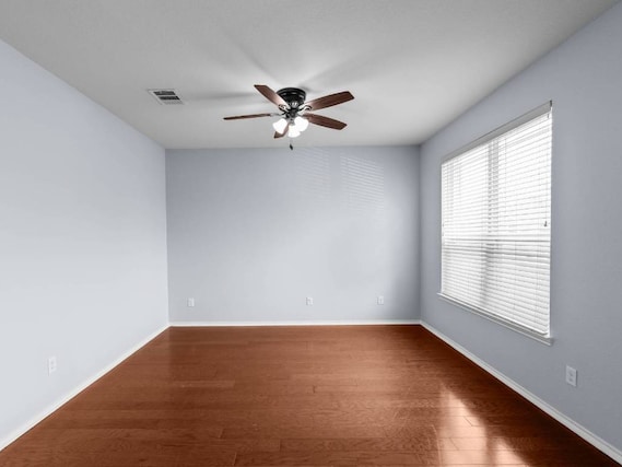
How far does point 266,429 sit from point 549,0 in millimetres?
3077

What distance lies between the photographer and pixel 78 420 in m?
2.05

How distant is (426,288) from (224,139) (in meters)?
3.45

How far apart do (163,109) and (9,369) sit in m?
2.44

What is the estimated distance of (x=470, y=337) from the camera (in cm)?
316

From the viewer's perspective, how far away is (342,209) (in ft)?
14.4

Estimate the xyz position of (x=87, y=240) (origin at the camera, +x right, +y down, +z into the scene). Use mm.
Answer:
(-2051, 61, 2586)

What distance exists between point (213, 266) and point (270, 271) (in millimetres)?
850

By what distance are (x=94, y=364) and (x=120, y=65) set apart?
8.58 feet

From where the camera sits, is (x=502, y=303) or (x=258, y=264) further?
(x=258, y=264)

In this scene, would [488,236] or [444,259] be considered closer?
[488,236]

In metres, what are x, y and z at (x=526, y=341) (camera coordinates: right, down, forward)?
(1.69, 0.86, 2.41)

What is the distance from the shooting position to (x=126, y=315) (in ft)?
10.5

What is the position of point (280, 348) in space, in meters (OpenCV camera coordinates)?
(-0.37, 1.35, 3.45)

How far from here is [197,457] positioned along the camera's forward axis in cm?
173

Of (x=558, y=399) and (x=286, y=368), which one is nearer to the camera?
(x=558, y=399)

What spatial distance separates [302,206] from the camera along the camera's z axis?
4338 mm

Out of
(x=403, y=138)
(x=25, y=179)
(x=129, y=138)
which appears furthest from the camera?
(x=403, y=138)

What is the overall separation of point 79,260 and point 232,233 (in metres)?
2.04

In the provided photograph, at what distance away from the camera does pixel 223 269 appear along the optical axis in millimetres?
4298

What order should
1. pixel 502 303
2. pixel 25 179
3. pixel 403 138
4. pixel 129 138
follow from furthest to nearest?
pixel 403 138 > pixel 129 138 > pixel 502 303 > pixel 25 179

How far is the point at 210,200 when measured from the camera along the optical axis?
4277 mm

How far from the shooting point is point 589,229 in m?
1.91
